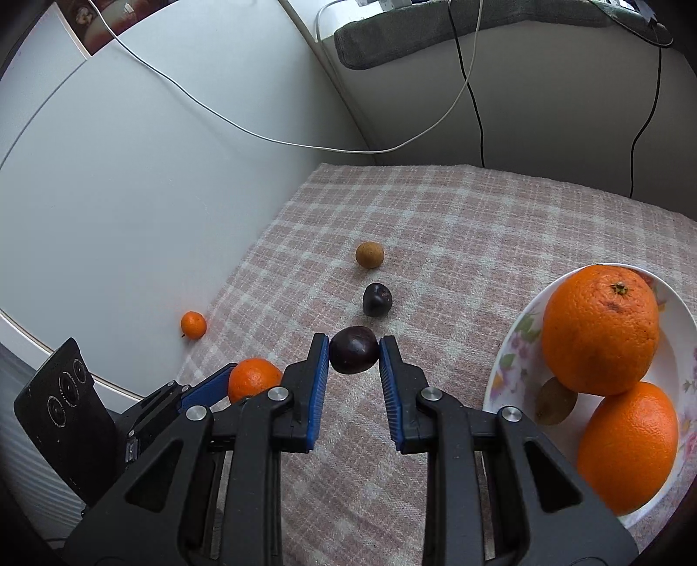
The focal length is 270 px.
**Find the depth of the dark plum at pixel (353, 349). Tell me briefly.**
It's roughly 11.8 cm from the lens.

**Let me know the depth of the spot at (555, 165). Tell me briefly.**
The depth is 27.4 cm.

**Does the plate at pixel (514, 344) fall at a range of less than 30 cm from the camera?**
yes

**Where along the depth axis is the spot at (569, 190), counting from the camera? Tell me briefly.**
19.1 cm or so.

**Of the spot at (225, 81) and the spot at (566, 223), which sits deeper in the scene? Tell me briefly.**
the spot at (225, 81)

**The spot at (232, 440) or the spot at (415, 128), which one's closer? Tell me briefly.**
The spot at (232, 440) is closer.

